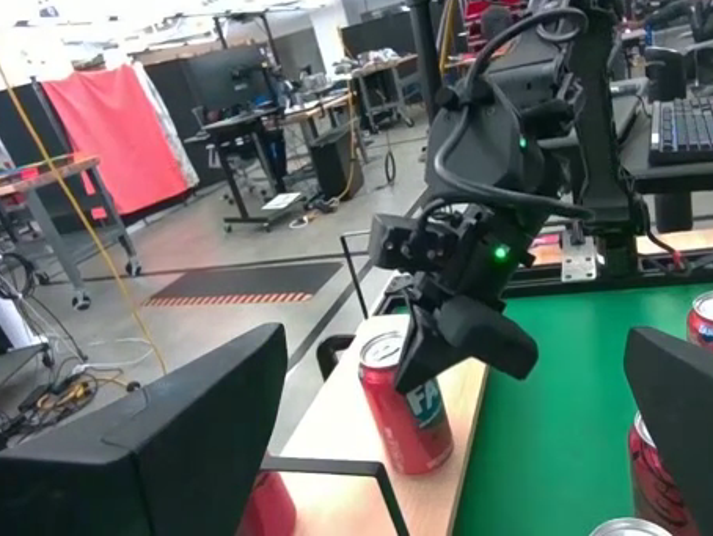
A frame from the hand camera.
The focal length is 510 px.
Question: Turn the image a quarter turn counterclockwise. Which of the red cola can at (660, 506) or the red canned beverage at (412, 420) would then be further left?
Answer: The red canned beverage.

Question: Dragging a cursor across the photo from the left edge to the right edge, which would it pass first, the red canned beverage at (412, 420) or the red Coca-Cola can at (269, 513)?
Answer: The red Coca-Cola can.

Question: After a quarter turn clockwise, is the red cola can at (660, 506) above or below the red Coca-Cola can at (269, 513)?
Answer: Below.

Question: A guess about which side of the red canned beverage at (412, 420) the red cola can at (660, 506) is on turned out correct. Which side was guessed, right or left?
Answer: Right.

